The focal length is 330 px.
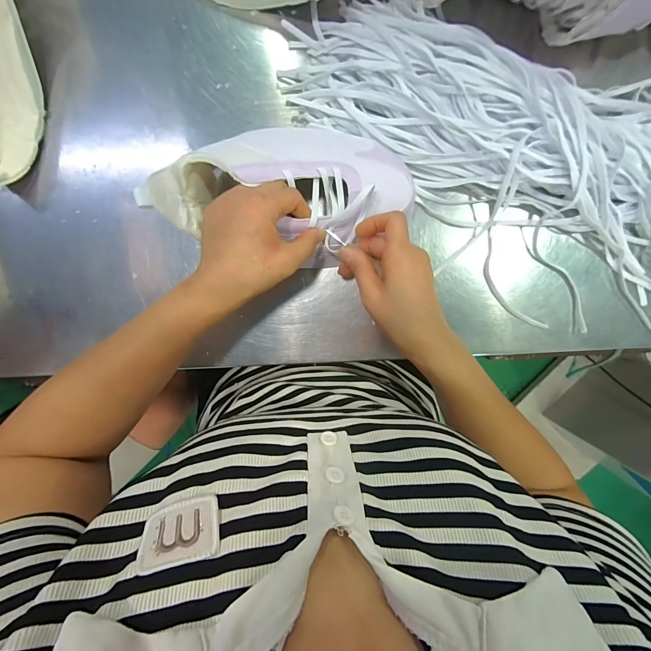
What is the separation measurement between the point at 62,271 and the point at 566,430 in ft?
4.319

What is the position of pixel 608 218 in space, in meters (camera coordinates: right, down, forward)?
(0.288, -0.109, 0.338)

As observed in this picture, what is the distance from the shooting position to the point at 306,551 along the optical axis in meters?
0.162

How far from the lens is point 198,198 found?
1.077 ft

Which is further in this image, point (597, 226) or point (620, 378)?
point (620, 378)

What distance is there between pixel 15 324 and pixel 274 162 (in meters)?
0.368

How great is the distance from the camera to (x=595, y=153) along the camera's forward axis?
12.23 inches

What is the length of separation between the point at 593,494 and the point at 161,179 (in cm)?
176.4

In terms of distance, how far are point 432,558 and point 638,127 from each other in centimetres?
42.6

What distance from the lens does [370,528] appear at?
0.589ft

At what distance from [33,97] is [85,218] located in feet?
0.438

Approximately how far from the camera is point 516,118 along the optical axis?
0.327 meters

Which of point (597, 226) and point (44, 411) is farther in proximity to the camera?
point (597, 226)

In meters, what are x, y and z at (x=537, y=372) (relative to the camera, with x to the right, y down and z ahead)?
(0.711, 0.157, 1.111)

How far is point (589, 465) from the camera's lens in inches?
43.37

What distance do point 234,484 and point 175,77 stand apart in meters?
0.419

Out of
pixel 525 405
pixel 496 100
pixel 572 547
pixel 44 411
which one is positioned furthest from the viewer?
pixel 525 405

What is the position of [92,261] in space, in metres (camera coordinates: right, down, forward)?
(-0.269, -0.073, 0.383)

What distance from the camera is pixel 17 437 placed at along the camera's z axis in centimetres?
25.2

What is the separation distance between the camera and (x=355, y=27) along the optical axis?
331 millimetres

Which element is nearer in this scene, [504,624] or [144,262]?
[504,624]

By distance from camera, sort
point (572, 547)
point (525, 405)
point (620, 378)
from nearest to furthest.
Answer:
point (572, 547) → point (620, 378) → point (525, 405)

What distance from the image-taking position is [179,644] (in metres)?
0.140
